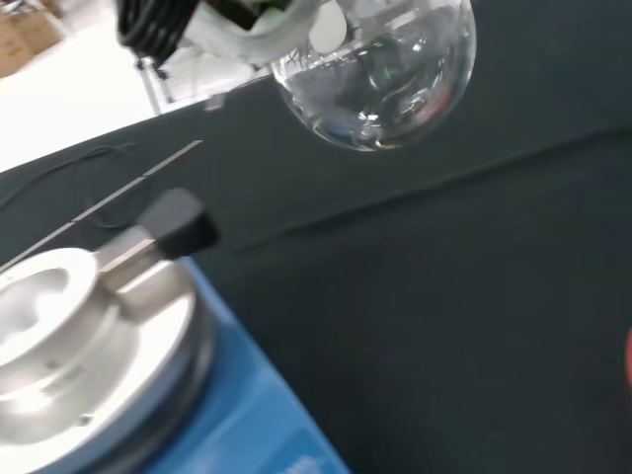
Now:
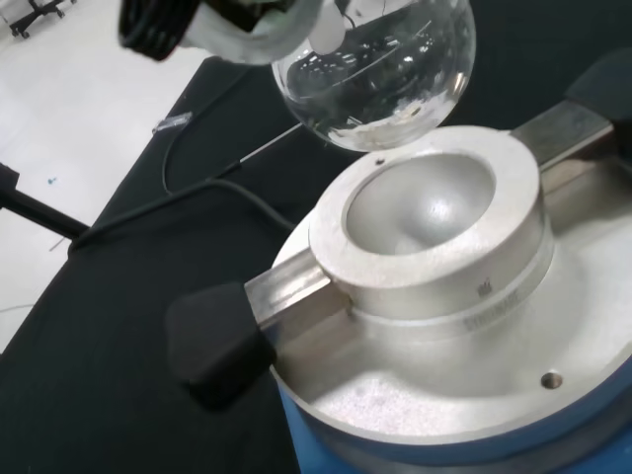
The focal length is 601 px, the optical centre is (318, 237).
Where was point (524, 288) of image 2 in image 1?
[89, 360]
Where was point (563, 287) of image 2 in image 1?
[117, 355]
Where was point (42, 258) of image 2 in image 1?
out of view
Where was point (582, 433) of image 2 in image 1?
[121, 455]
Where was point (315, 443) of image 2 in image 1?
out of view
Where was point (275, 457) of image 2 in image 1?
out of view
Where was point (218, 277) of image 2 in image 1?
out of view
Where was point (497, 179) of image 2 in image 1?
[69, 282]
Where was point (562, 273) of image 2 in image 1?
[120, 345]
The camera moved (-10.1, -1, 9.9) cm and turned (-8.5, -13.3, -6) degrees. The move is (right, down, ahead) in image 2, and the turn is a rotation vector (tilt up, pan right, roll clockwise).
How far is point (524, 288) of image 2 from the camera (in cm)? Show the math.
Match in image 1: (89, 360)
Lens distortion: small
Without the rotation = (89, 360) rotated by (8.5, 13.3, 6) degrees = (235, 249)
Disparity in x = 235 - 524 = -289 px
Pixels from centre = 235 - 318 = -83 px
Depth = (focal length * move right - pixels from centre * move ahead) / disparity = (601 * (-10.1) - (-83) * 9.9) / (-289) = (-6070.1 - (-821.7)) / (-289) = -5248.4 / (-289) = 18.2 cm
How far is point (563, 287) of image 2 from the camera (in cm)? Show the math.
Match in image 1: (117, 355)
Lens distortion: small
Without the rotation = (117, 355) rotated by (8.5, 13.3, 6) degrees = (259, 248)
Disparity in x = 259 - 563 = -304 px
Pixels from centre = 259 - 318 = -59 px
Depth = (focal length * move right - pixels from centre * move ahead) / disparity = (601 * (-10.1) - (-59) * 9.9) / (-304) = (-6070.1 - (-584.1)) / (-304) = -5486 / (-304) = 18.0 cm
